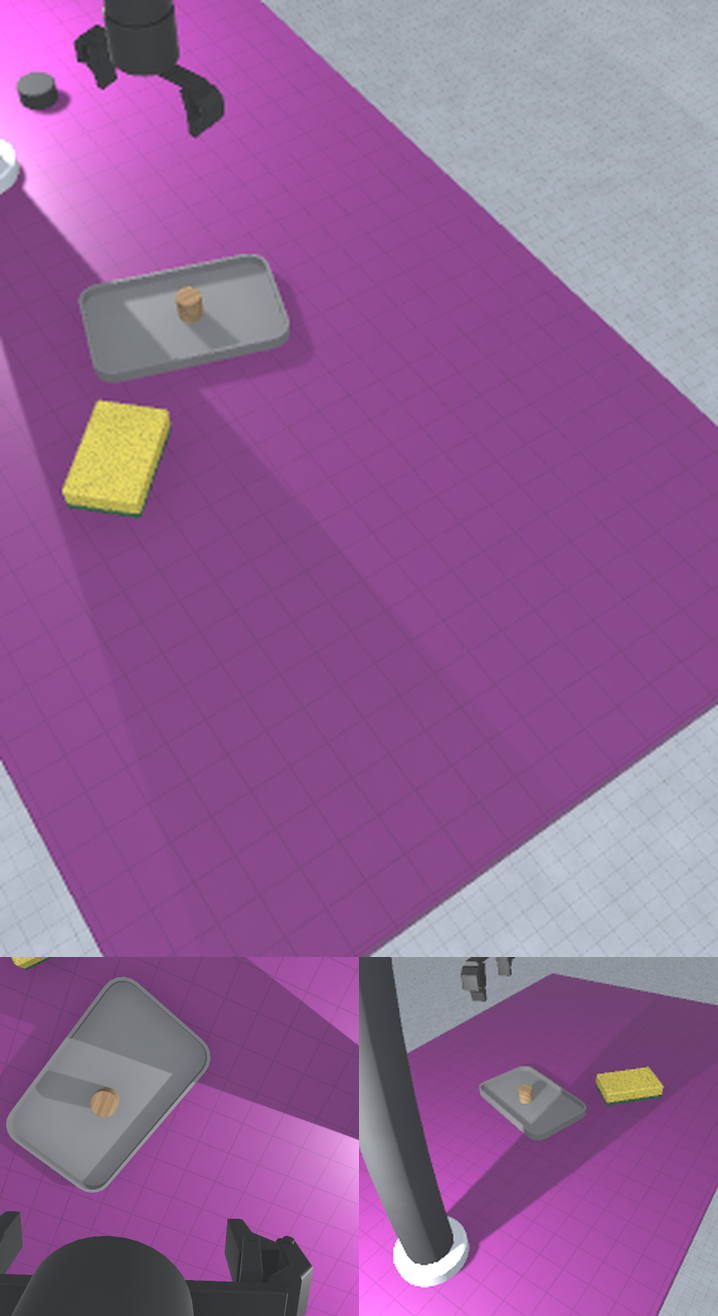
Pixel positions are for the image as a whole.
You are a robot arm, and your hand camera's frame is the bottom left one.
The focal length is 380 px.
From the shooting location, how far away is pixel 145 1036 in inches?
14.64

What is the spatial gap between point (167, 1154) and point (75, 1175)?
0.333 feet

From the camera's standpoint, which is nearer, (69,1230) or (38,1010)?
(38,1010)

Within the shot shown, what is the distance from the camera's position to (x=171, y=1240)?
0.44m

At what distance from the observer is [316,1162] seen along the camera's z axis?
0.42 metres

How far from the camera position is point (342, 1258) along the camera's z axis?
460 mm

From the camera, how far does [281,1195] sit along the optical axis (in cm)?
43.2

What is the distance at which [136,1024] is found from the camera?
1.208 feet

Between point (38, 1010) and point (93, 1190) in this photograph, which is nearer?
point (38, 1010)

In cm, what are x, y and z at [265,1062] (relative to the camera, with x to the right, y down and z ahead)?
(8.7, -7.5, 39.1)

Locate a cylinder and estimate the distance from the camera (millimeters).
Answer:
[105,1102], 360 millimeters

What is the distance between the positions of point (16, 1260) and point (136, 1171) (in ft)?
0.58

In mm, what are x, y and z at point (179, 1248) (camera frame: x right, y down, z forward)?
(-1, 129, 441)

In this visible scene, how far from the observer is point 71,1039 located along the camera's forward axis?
366 mm

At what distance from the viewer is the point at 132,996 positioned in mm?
361

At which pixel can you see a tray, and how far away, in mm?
[120,1060], 376 mm

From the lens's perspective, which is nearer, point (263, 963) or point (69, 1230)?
point (263, 963)

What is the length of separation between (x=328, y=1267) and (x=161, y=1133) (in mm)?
258

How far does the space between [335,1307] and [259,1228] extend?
14.7cm
